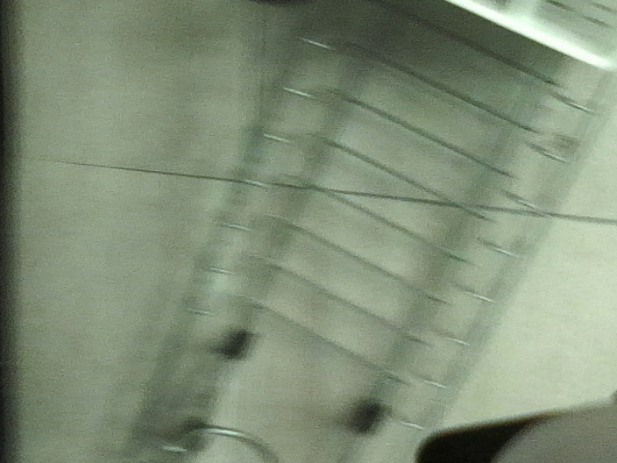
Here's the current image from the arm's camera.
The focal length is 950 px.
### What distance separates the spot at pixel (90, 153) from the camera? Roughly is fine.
61 cm.

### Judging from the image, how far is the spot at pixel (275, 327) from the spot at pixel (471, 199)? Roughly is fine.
15 cm.

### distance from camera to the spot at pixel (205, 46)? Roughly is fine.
56 cm.

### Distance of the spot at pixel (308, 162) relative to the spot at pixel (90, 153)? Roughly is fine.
15 cm.

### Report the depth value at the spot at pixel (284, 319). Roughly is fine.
58 cm.

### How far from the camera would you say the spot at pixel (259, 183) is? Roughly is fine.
57 cm.

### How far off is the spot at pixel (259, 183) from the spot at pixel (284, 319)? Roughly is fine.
9 cm.

